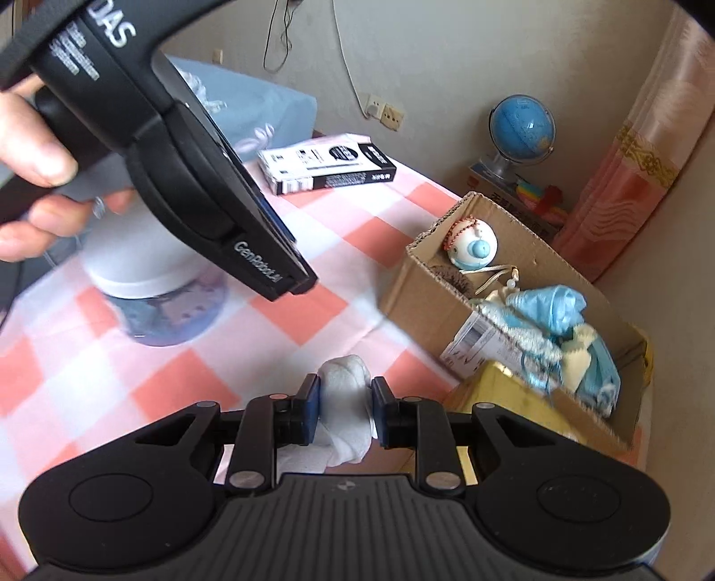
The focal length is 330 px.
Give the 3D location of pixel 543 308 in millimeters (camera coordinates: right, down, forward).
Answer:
(144, 1, 217)

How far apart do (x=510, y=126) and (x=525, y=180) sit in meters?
0.268

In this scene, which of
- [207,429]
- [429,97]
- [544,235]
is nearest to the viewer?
[207,429]

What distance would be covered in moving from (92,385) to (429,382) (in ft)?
0.797

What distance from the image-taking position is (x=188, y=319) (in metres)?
0.204

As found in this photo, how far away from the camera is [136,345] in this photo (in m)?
0.203

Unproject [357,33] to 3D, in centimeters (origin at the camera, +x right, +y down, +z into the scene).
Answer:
(3.4, -106.9, 97.9)

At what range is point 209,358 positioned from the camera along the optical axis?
0.694 ft

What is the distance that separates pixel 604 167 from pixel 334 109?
1.117 m

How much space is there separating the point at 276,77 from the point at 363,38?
0.529 m

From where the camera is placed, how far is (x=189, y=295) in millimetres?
189

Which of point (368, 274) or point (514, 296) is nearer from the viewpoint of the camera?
point (514, 296)

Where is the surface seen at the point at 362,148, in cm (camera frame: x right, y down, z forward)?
(1.7, -19.8, 38.6)

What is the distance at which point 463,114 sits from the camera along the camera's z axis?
3.254 ft

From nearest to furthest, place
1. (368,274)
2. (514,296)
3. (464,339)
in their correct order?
(464,339) → (514,296) → (368,274)

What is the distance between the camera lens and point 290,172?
0.328 m

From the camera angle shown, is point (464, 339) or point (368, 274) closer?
point (464, 339)

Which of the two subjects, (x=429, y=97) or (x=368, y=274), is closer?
(x=368, y=274)

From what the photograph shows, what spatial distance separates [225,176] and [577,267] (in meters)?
0.852

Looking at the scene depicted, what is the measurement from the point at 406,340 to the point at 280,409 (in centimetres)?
16.9

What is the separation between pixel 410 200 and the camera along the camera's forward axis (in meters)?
0.371

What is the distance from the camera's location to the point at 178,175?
0.231 ft

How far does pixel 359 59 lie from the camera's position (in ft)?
3.469
